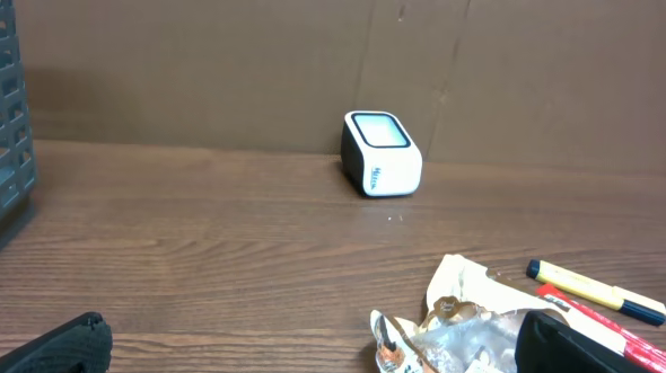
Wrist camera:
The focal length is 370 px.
> What is the remaining forward travel for the fingers to reach the yellow highlighter marker @ (629, 303) in m?
0.20m
> What is the remaining forward travel for the fingers to reach the white barcode scanner @ (378, 150) in m?
0.40m
> How far must the arm move sideways so the gripper is aligned with the white barcode scanner @ (378, 150) in m?
0.10m to the right
> What side-to-side motion aligns the claw with the yellow highlighter marker @ (629, 303) in m?
0.31m to the right
